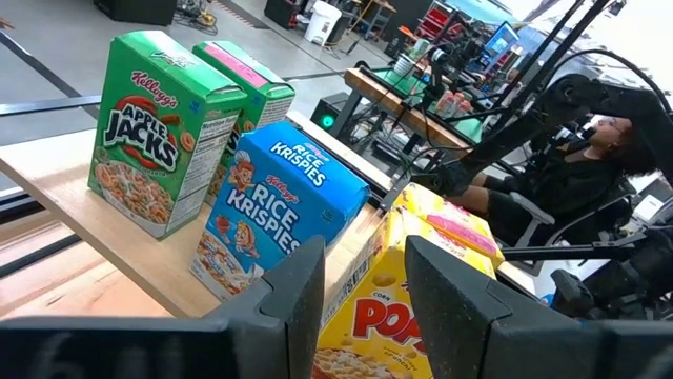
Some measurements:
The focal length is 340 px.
Should the camera pan left to bring the green box @ 171,103 to the centre of the shot? Answer in JSON.
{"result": "yes"}
To close the horizontal gap between the dark strip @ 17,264 and the gripper by moving only the dark strip, should it be shifted left or right? Answer in JSON.
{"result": "right"}
If the gripper swept sideways toward the dark strip, which of its sides, right or left, would the gripper reach last, as seen from the camera? Answer in JSON.
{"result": "left"}
Is the green box @ 171,103 closest to the right or left edge of the photo? Answer in JSON.
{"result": "left"}
